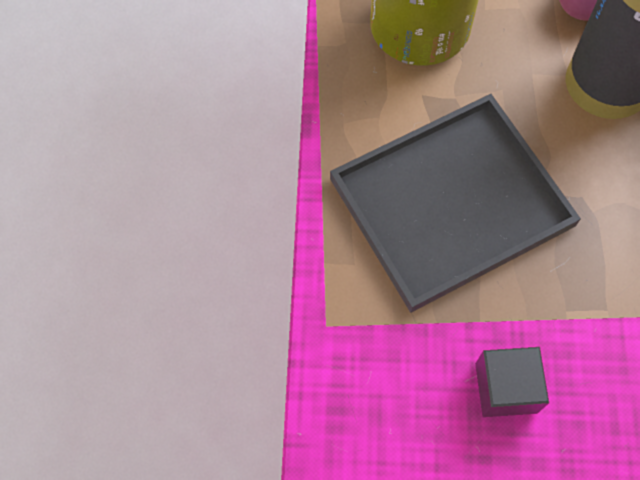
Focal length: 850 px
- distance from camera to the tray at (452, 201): 0.510 m
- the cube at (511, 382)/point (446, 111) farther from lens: point (446, 111)
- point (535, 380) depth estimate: 0.441 m
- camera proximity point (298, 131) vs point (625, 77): point (625, 77)
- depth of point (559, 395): 0.468 m
